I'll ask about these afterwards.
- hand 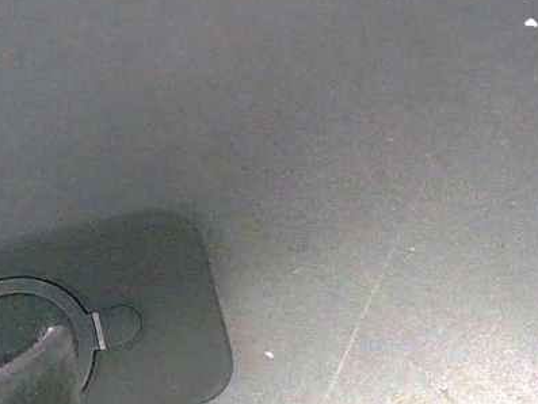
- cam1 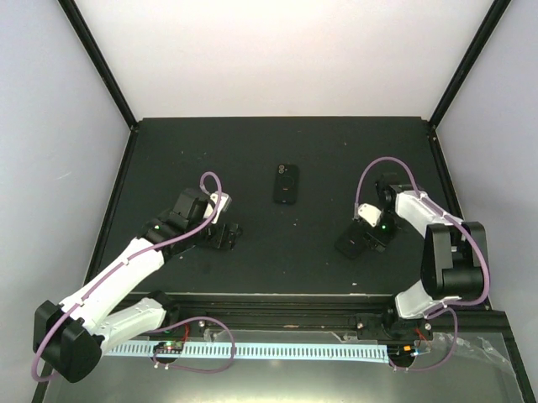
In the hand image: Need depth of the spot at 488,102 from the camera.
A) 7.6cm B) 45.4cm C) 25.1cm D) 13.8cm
C

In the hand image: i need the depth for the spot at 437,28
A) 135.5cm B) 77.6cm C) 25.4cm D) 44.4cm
C

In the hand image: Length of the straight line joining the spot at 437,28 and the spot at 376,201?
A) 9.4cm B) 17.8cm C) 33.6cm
A

